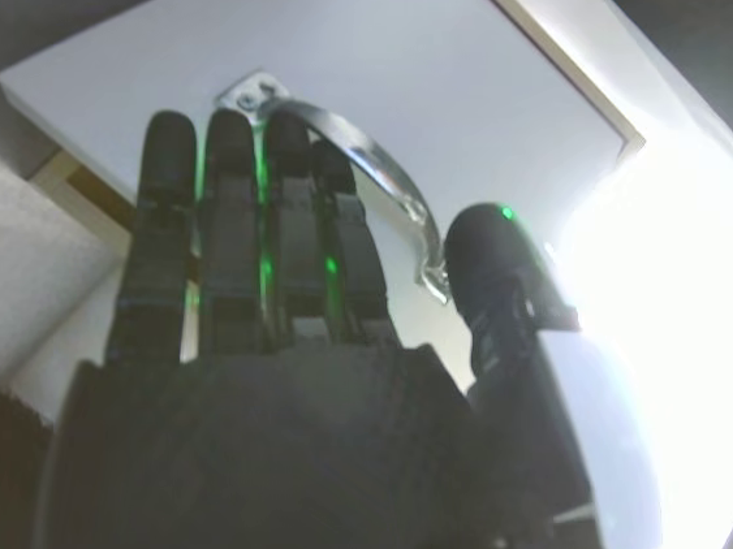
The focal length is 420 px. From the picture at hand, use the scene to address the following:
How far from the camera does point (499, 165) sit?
0.898ft

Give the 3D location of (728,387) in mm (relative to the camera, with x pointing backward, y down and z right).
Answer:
(-485, 144, 468)

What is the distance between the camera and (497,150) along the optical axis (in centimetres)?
27.6

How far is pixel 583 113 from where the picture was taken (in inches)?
11.56

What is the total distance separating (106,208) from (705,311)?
64.4 cm

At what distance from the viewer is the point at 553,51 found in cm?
29.7

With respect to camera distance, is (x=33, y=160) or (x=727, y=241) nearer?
(x=33, y=160)

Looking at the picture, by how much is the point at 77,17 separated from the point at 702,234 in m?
0.662

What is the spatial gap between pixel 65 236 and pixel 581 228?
1.190ft

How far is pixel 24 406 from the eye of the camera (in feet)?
1.266

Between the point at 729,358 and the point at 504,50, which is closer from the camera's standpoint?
the point at 504,50

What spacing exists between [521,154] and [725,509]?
557 millimetres

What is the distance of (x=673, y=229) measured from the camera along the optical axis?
1.668 ft

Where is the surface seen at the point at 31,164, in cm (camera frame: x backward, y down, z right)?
(-22.7, -6.0, -18.1)

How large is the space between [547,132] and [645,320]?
336 mm

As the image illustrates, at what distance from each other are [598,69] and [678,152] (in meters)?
0.156

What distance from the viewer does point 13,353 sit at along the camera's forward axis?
347 mm

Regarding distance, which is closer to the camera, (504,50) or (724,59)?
(504,50)

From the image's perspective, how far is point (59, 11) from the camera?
181mm

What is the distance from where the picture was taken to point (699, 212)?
0.518 meters

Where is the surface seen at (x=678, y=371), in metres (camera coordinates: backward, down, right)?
(-0.484, 0.121, 0.393)
